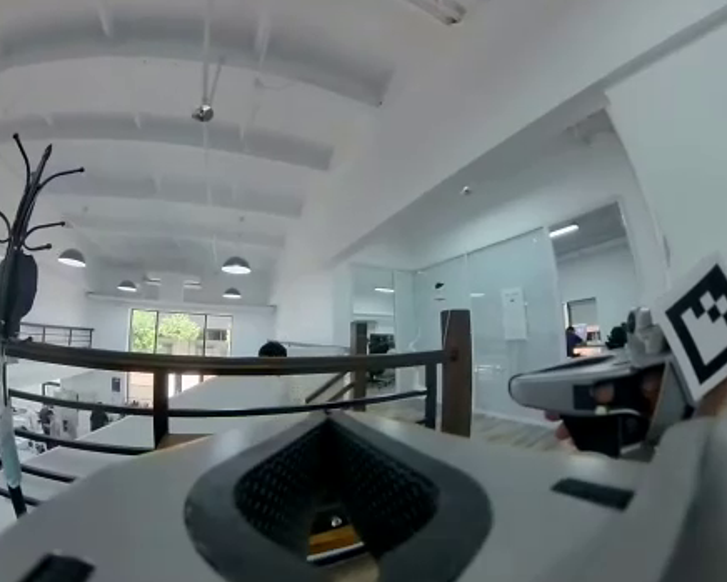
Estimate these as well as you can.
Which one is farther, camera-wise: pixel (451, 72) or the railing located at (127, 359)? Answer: pixel (451, 72)
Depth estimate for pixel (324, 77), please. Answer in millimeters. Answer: approx. 2247 millimeters
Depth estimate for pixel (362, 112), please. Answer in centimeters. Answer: approx. 285.7 centimeters
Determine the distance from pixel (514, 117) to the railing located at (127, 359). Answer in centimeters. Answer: approx. 233.4 centimeters
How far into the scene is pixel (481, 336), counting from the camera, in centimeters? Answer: approx. 368.7 centimeters
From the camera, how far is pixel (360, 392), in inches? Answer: approx. 111.6 inches
